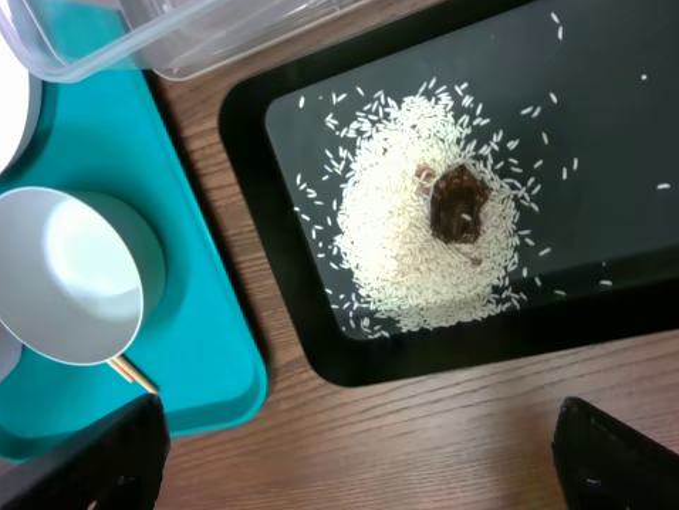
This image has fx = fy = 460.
You're trying to reach the teal tray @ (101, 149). Move left or right?
Left

Please tell me the depth of the teal tray as seen from the camera. Roughly is fine.
307 millimeters

